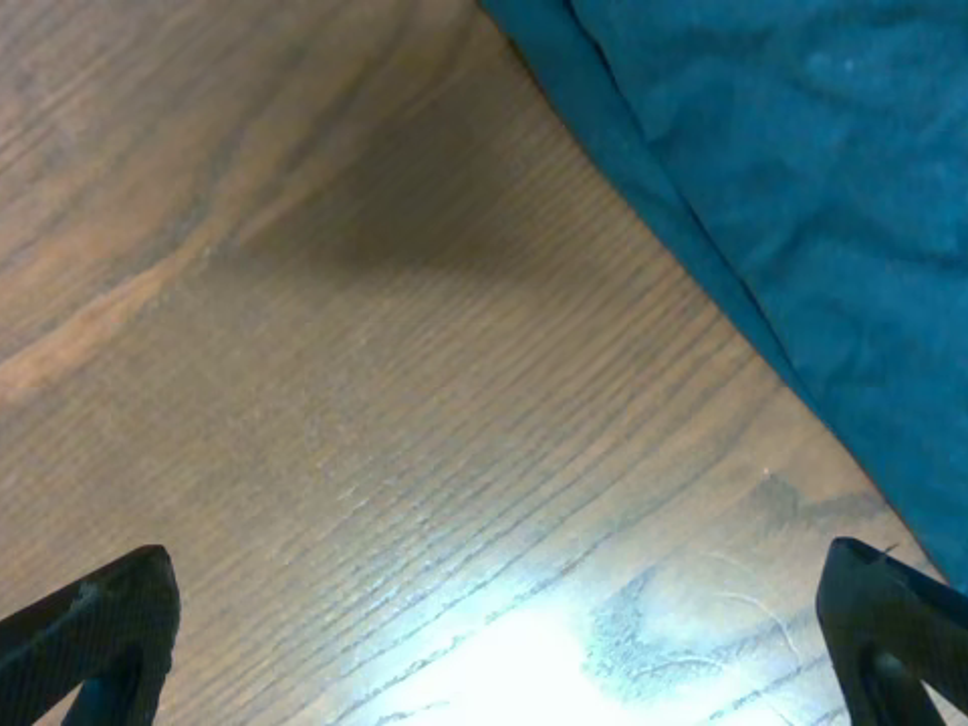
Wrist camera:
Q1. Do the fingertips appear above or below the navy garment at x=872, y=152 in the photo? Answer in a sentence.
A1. In the photo, the fingertips are below the navy garment at x=872, y=152.

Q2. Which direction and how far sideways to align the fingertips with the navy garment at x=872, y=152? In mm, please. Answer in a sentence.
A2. Centering the tool tip on the navy garment calls for a sideways translation of 133 mm right.

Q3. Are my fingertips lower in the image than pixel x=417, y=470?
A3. Yes.

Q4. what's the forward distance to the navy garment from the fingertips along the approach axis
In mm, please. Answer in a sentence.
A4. For the fingertips to be even with the navy garment, the arm must advance 168 mm.

